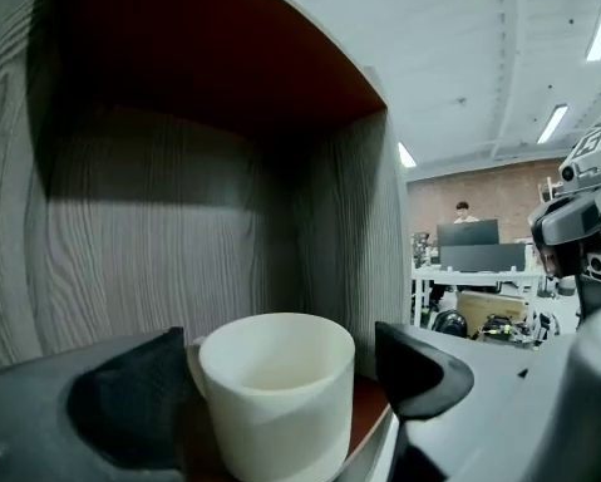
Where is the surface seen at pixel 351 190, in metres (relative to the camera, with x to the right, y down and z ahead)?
(0.054, -0.052, 0.192)

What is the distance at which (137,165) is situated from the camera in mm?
106

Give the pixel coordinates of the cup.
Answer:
[277,416]

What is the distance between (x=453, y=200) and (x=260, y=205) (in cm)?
533.8

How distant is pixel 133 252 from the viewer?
103 millimetres

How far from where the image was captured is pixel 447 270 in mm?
1669

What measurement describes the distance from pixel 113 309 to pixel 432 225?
17.632ft

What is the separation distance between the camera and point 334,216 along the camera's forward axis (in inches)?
8.20

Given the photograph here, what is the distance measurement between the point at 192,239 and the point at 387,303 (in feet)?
0.601

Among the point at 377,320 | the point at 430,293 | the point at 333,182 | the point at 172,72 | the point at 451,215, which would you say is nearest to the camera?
the point at 172,72

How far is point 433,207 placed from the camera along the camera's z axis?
4.215m

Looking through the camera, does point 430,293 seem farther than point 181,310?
Yes

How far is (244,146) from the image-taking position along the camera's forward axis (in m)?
0.190

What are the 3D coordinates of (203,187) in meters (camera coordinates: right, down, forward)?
(-0.085, -0.047, 0.151)

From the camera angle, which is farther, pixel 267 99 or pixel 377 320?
pixel 377 320

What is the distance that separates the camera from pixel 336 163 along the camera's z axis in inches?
7.91

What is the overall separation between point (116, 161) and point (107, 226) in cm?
4.9

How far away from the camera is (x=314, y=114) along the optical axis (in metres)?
0.163
